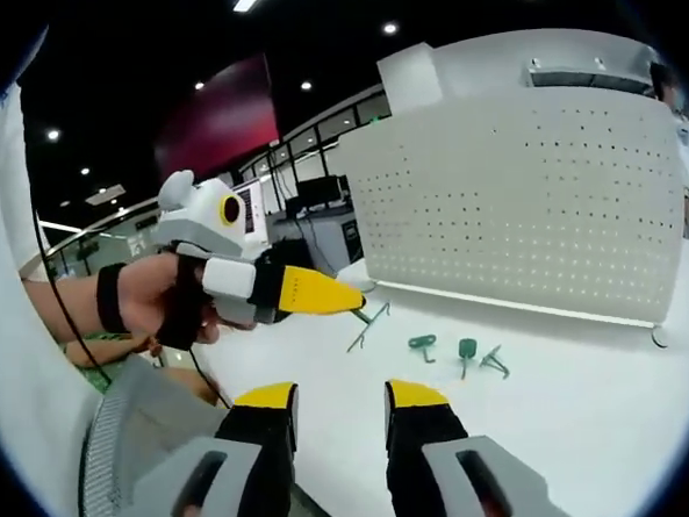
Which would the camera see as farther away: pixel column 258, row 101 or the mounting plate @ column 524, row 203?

pixel column 258, row 101

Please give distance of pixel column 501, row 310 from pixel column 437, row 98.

approx. 101.9 inches

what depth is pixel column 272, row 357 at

approx. 16.0 inches

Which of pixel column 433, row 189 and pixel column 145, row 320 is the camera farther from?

pixel column 433, row 189

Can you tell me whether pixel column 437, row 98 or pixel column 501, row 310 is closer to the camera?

pixel column 501, row 310

